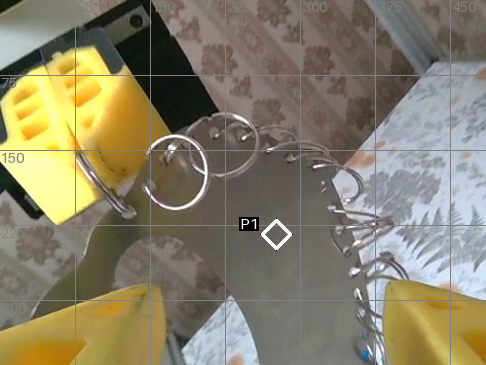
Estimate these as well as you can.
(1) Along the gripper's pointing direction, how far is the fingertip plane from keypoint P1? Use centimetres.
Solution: 5.9 centimeters
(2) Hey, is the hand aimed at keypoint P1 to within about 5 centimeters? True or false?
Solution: true
